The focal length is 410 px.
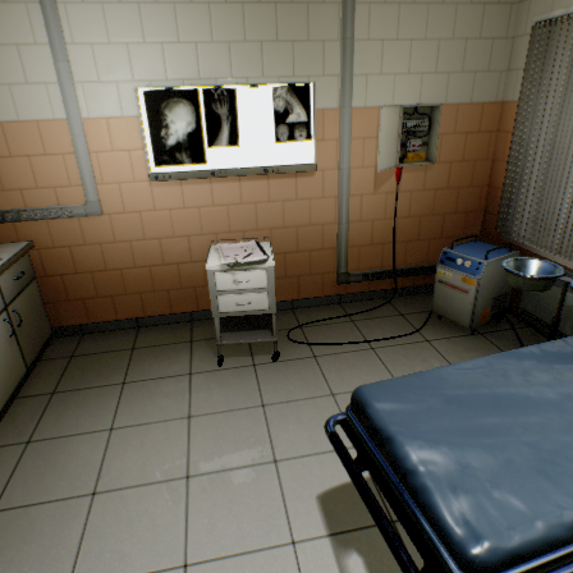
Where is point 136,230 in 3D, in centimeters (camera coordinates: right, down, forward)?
(-131, -48, 357)

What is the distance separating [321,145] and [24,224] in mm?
2582

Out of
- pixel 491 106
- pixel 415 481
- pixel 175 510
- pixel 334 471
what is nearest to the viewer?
pixel 415 481

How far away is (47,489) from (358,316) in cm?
278

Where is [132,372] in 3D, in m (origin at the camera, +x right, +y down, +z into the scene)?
(-1.22, 0.69, 3.23)

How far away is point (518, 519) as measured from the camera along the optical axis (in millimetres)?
1118

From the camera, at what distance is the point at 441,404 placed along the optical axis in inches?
62.0

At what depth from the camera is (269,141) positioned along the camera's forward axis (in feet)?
11.2

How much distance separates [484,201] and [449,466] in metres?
3.48

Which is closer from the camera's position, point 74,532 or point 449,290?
point 74,532

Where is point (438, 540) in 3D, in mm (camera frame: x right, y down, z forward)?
(439, 737, 1181)

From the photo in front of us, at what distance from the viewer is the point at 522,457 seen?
1.33 m

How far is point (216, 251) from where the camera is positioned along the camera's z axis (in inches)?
126

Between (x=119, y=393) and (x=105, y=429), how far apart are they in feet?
1.22

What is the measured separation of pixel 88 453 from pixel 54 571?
2.33ft

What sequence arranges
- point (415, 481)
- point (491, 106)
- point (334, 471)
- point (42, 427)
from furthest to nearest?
point (491, 106)
point (42, 427)
point (334, 471)
point (415, 481)

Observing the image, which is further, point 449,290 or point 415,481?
point 449,290

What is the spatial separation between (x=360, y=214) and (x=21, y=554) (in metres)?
3.41

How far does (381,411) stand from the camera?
5.03ft

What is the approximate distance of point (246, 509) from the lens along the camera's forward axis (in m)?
2.09

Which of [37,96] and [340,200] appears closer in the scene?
[37,96]

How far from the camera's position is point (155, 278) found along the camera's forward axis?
377 cm

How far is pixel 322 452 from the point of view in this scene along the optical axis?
2.43 meters
